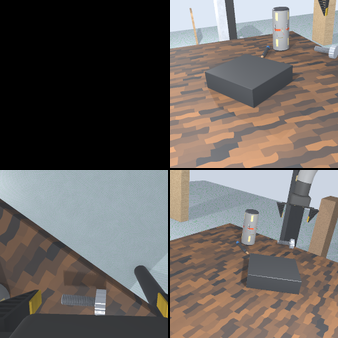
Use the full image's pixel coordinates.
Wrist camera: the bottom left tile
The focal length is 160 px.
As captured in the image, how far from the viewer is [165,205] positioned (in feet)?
3.271

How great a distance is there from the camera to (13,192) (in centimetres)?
111.8

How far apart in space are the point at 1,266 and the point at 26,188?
970 mm

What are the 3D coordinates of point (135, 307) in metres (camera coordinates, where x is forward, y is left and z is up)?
(0.258, -0.084, -0.087)

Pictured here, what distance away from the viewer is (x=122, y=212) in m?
1.044

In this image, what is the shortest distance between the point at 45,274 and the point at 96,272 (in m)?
0.083

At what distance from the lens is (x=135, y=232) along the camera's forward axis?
1.059 meters

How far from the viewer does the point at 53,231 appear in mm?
1136

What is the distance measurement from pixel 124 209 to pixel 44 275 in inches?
35.28

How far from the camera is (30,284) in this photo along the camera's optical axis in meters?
0.275

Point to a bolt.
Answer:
(88, 301)

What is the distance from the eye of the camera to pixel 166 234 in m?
1.032

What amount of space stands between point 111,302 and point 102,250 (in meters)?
0.864

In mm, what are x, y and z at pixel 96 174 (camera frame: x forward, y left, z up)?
(1019, -78, 497)

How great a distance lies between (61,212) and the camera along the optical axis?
1101 millimetres
